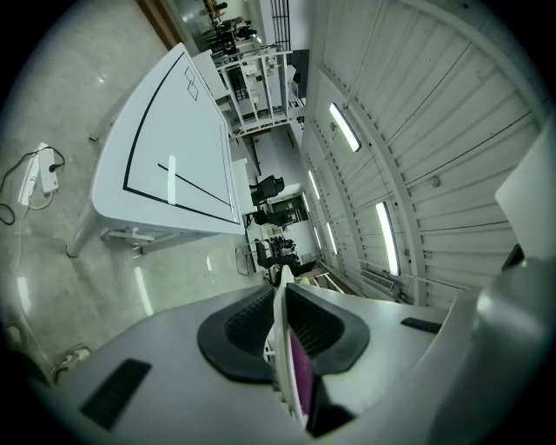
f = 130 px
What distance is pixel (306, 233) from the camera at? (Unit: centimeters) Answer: Around 308 centimetres
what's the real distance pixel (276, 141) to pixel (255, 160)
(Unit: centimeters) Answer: Around 76 centimetres
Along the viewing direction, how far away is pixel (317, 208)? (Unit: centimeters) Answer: Around 325 centimetres
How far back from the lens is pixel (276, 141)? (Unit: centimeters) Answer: Around 308 centimetres
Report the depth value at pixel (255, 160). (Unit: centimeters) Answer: Around 302 centimetres
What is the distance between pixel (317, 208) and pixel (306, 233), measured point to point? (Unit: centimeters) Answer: Around 72 centimetres
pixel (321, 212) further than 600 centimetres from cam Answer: No
